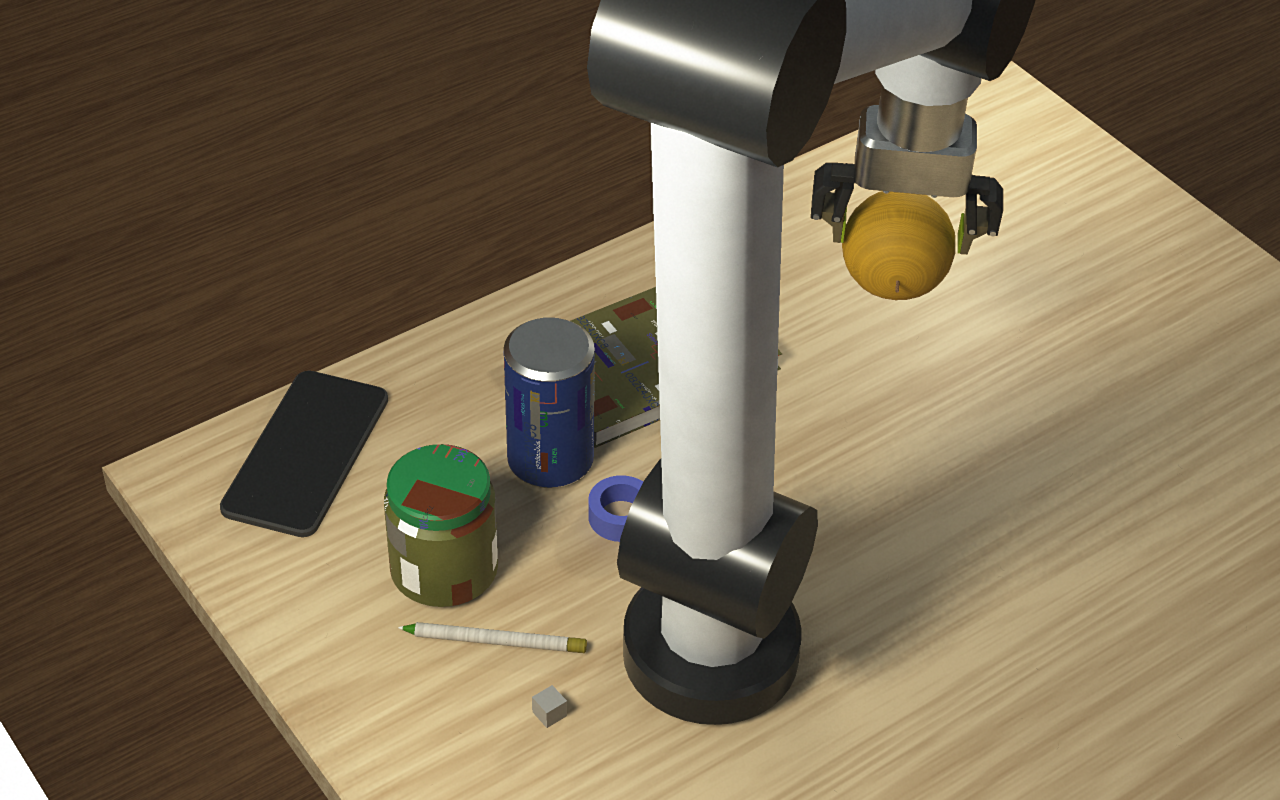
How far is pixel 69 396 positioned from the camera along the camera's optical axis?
2722 mm

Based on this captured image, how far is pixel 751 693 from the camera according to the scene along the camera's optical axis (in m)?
1.50

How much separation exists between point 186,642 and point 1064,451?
3.735 ft

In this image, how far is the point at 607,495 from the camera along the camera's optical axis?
1.66 m

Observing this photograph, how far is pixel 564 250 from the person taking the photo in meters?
2.93

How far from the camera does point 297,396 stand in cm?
172.7

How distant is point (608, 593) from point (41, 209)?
161.8cm

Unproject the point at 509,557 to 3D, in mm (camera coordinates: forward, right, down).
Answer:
(1626, -96, 115)

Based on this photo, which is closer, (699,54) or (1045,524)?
(699,54)

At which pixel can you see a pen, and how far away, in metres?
(496, 637), 1.562 metres

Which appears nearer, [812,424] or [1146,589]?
[1146,589]

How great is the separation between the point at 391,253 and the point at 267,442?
1248mm

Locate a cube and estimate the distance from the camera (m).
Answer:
(549, 706), 1.511 m

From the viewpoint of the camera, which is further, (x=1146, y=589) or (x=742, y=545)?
(x=1146, y=589)

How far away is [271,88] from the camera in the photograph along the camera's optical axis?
3.16 meters

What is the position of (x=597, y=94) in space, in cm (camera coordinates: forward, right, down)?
(114.9, -2.2, -15.8)

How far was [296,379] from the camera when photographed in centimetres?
174.0

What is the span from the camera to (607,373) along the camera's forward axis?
5.704ft

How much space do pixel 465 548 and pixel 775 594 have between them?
23.1 cm
